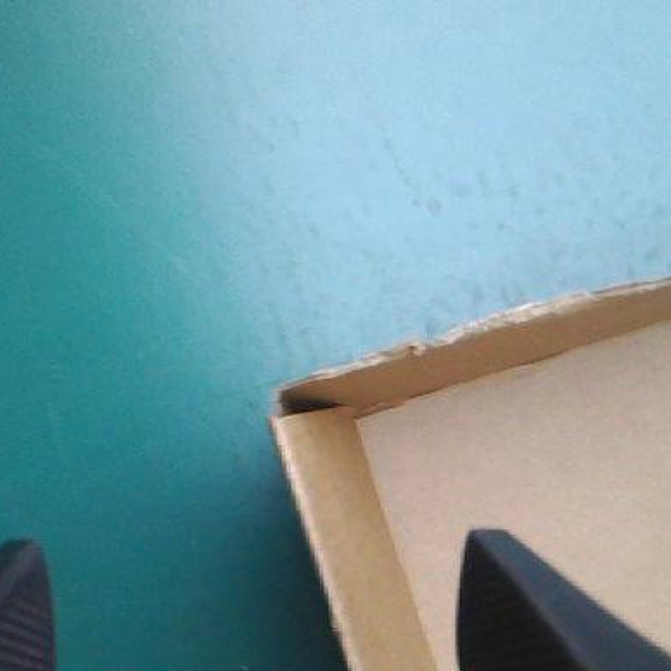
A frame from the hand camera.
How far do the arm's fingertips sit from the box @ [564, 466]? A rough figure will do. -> ~19 cm.
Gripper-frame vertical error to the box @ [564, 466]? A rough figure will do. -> 6 cm down.
